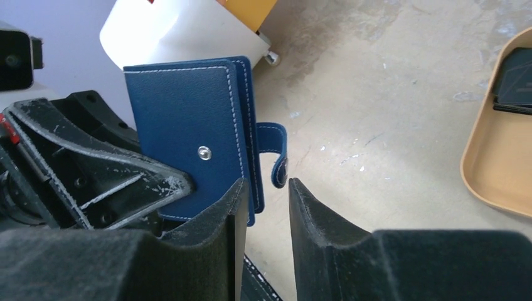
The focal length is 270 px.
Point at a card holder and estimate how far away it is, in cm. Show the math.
Pixel: (202, 134)
Opposite edges: (141, 150), (286, 137)
Span in pixels = sqrt((286 - 141)^2 + (150 - 137)^2) = 146 px
Real span: about 9.3 cm
Distance = focal length * real span / span in pixels = 270 * 9.3 / 146 = 17.2 cm
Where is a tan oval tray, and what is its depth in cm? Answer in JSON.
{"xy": [495, 165], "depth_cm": 29.1}
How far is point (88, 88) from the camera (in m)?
0.598
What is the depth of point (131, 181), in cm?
17.6
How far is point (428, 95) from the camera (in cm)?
35.4
